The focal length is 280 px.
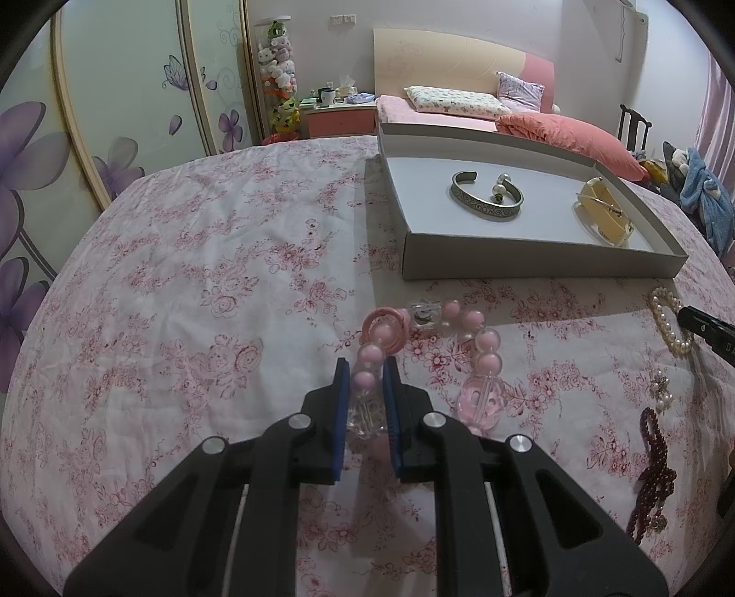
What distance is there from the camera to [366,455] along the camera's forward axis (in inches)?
4.16

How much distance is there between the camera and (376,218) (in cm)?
20.7

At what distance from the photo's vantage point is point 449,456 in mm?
64

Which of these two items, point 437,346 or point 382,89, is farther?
point 382,89

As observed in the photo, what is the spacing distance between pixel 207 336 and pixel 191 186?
0.233m

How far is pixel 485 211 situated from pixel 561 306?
0.327 feet

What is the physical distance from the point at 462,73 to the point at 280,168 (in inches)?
82.03

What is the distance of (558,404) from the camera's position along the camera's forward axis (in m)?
0.114

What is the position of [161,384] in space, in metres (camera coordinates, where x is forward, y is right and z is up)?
(0.121, -0.115, -0.047)

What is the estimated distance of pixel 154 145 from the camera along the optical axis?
72.4 centimetres

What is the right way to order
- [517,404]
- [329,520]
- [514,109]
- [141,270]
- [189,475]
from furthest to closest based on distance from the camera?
[514,109], [141,270], [517,404], [329,520], [189,475]

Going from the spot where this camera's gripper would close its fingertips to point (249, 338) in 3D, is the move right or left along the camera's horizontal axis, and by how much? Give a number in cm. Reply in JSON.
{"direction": "left", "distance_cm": 6.3}

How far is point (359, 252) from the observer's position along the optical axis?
18.3 centimetres

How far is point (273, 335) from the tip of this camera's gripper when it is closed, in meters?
0.054

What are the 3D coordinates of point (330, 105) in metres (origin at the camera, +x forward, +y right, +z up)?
(1.515, -0.242, 1.266)

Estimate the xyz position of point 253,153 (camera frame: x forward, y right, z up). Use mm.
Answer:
(317, -151, 195)

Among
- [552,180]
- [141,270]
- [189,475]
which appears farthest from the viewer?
[552,180]

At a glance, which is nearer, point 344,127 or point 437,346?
point 437,346

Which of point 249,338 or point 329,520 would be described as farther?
point 249,338

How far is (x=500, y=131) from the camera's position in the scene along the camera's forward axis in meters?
1.214

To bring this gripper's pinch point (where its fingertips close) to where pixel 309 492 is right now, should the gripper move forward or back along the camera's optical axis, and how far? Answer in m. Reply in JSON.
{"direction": "back", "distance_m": 0.036}

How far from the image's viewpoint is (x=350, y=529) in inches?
3.33

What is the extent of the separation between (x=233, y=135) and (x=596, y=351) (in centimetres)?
187.4

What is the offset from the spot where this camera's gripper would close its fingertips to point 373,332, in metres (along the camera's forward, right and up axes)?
(0.009, 0.003, 0.018)

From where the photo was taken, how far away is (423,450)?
2.80 inches

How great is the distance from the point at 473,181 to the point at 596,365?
20.2 cm
